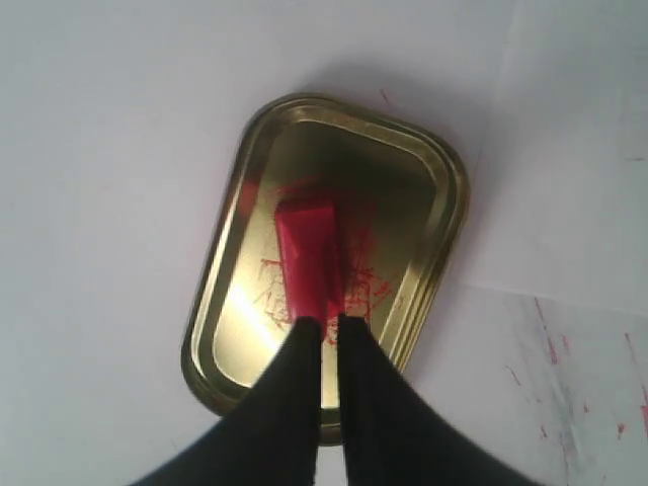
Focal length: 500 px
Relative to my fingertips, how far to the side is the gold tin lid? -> 1.0 inches right.
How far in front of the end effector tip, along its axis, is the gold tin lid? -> 3.1 inches.
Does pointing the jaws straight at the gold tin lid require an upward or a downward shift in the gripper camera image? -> Up.
